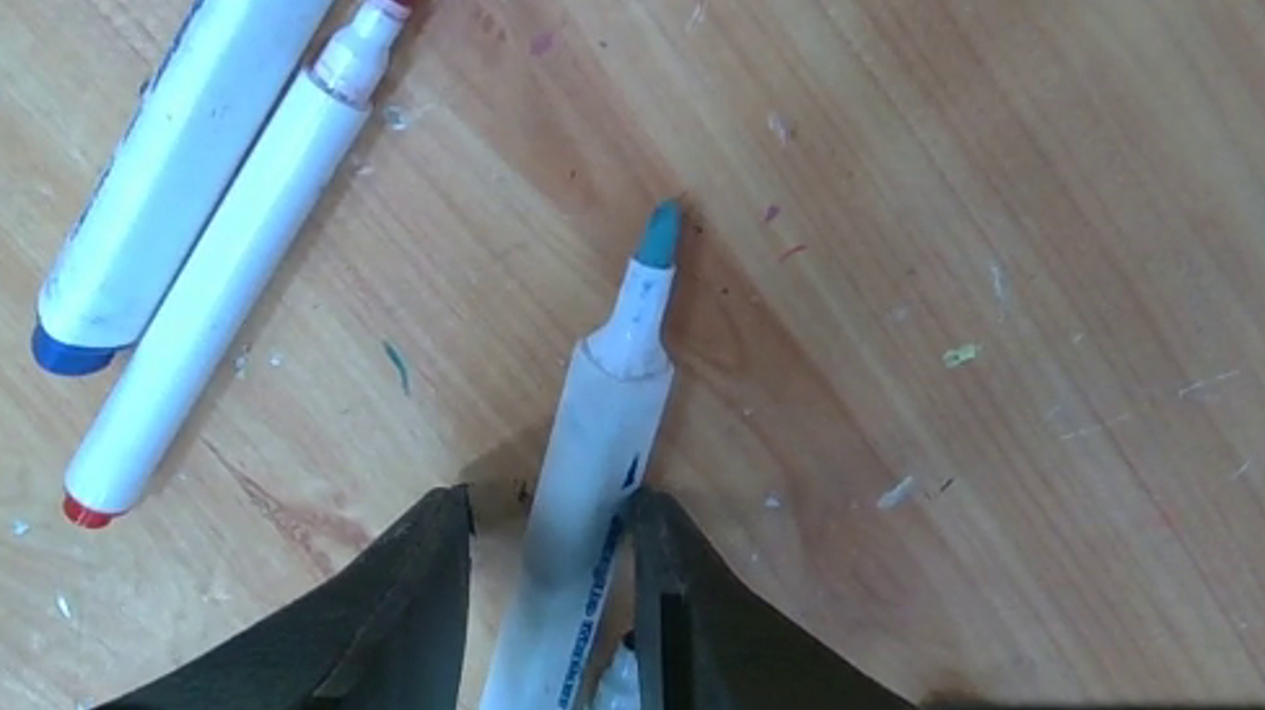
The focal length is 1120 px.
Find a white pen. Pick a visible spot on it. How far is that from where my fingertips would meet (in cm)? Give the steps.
Where the fingertips would meet: pixel (549, 518), depth ≈ 14.9 cm
White pen: pixel (615, 392), depth ≈ 13.8 cm
Forward = object depth - fingertip depth = 13.8 - 14.9 = -1.1 cm
Right of the fingertips ≈ 0.9 cm
Down from the fingertips ≈ -1.7 cm
Straight-line distance = √(forward² + right² + down²) = √((-1.1)² + 0.9² + (-1.7)²) = 2.2 cm
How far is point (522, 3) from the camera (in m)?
0.126
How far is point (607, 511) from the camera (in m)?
0.145
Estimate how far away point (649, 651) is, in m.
0.112
